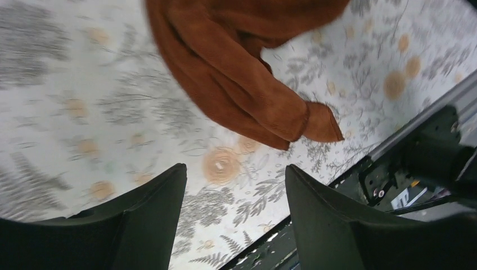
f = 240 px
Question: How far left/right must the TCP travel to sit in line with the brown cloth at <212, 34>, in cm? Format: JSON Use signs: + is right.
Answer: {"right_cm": -2.1}

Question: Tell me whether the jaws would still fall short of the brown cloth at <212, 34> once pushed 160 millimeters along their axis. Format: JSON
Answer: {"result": false}

